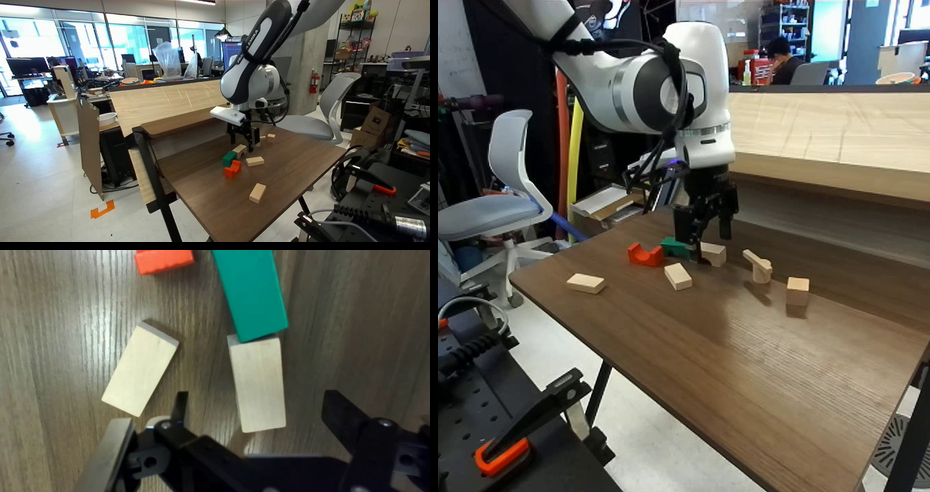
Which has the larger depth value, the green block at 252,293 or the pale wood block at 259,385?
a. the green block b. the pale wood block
b
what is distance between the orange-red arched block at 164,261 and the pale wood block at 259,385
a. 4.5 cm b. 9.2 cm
b
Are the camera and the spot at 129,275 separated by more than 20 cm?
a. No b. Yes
a
